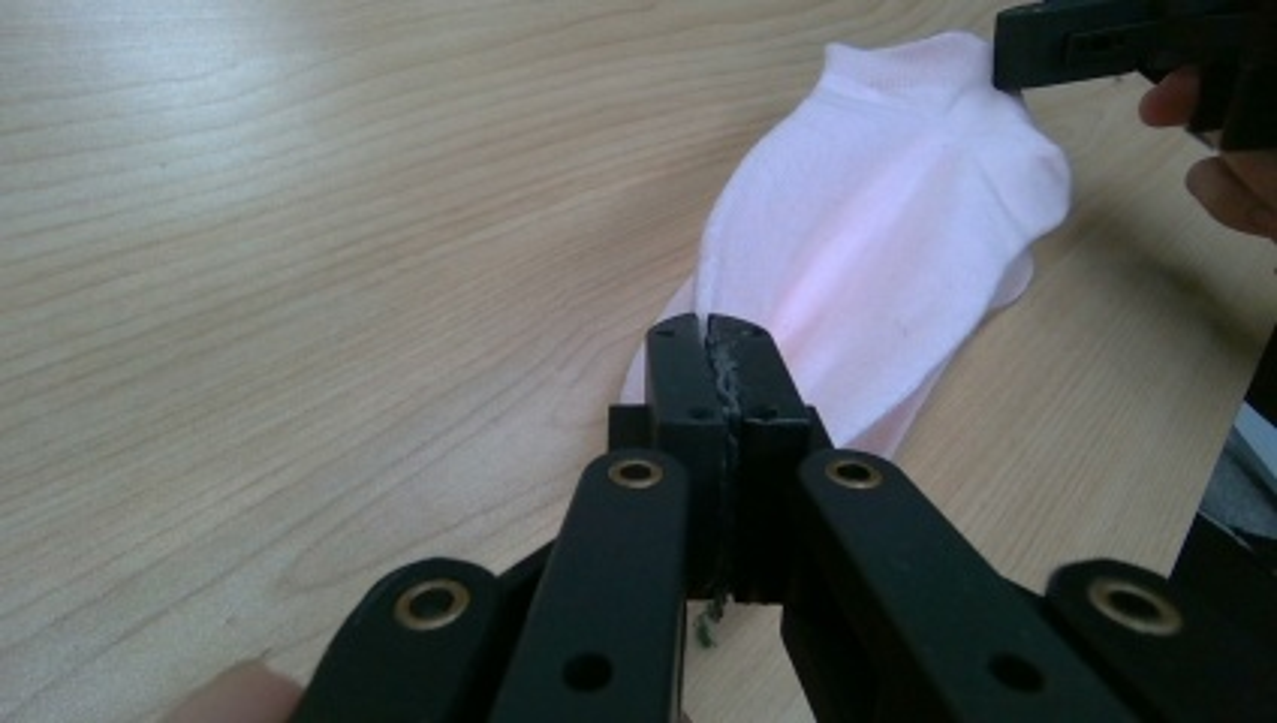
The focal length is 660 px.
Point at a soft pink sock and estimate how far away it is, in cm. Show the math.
Position in the image: (889, 203)
Edges: (769, 136), (995, 306)
Span in pixels = sqrt((995 - 769)**2 + (306 - 136)**2) = 283 px
Physical span ~ 8.0 cm
Distance = focal length * physical span / span in pixels = 660 * 8.0 / 283 = 18.7 cm
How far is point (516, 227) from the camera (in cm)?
17.1
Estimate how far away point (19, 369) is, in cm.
11.4
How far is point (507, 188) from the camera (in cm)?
17.7
